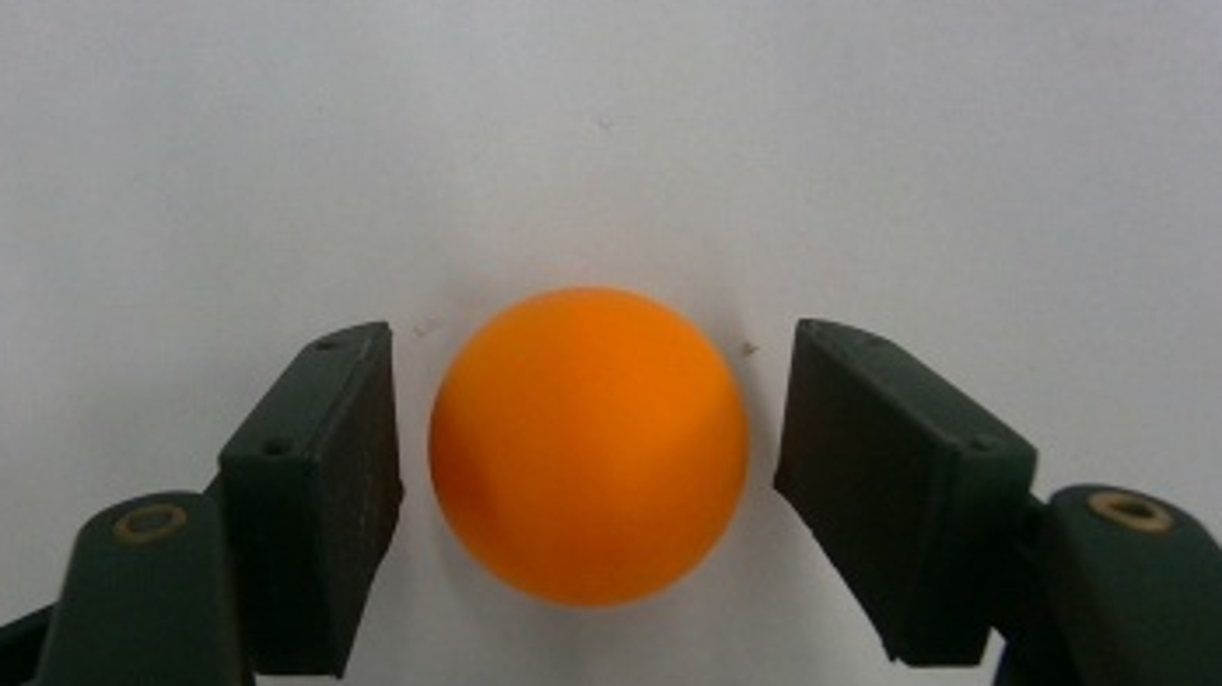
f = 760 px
the ball at pixel [589, 446] breadth:
1.5 in.
